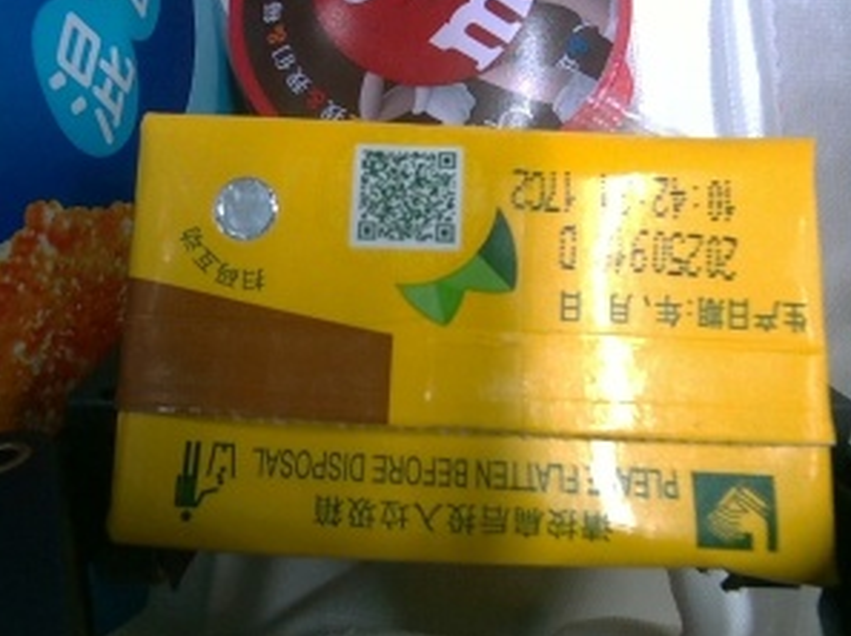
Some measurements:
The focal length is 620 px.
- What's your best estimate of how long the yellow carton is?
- 2.3 in
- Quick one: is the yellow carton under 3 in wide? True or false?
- true
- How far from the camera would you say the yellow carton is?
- 2.0 in
